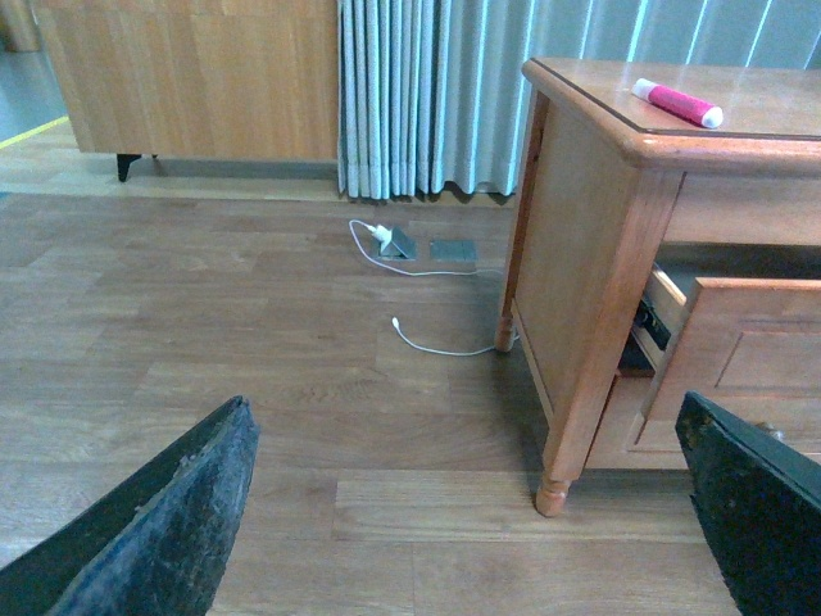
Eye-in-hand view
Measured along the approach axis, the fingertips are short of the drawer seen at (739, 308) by 10.8 inches.
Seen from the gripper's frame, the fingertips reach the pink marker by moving 8.5 inches right, 0.4 inches up and 14.5 inches forward.
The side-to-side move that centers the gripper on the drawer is 10.0 inches right.
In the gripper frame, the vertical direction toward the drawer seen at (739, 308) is down.
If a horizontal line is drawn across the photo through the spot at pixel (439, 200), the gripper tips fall below it.
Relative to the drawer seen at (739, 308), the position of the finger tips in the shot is lower.
